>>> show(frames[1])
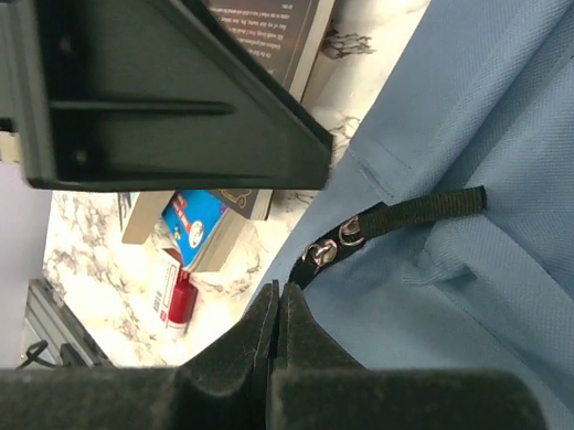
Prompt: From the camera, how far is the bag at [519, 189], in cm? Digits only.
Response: 14.8

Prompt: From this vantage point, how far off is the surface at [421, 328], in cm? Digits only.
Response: 18.4

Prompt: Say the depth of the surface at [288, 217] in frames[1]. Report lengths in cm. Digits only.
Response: 32.2

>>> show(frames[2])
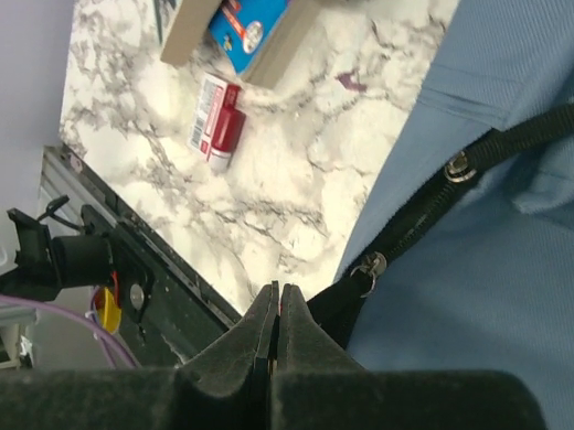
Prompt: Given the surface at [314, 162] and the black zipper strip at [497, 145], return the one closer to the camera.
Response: black zipper strip at [497, 145]

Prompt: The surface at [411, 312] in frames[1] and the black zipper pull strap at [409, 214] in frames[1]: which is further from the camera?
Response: surface at [411, 312] in frames[1]

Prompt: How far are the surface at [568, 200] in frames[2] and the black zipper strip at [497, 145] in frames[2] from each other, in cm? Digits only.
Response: 5.0

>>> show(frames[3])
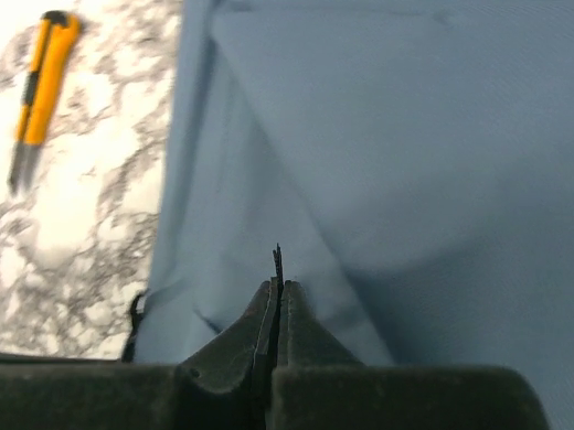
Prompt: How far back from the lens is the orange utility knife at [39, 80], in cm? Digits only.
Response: 38.8

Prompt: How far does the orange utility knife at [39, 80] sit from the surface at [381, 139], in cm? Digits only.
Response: 34.1

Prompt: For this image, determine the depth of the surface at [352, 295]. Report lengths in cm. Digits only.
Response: 18.1

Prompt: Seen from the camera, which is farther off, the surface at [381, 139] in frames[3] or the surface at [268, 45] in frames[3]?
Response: surface at [268, 45] in frames[3]

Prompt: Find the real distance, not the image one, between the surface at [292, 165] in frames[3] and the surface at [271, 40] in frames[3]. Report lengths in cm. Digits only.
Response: 6.4

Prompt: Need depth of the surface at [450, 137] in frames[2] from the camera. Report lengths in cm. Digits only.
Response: 16.6

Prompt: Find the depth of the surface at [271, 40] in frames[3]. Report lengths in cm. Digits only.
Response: 20.9

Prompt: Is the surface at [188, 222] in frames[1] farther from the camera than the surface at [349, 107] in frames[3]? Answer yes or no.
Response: Yes

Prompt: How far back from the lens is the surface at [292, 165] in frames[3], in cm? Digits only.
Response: 19.5

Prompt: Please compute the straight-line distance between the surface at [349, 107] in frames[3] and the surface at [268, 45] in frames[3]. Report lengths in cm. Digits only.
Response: 5.3

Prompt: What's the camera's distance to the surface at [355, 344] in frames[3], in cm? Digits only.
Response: 18.0

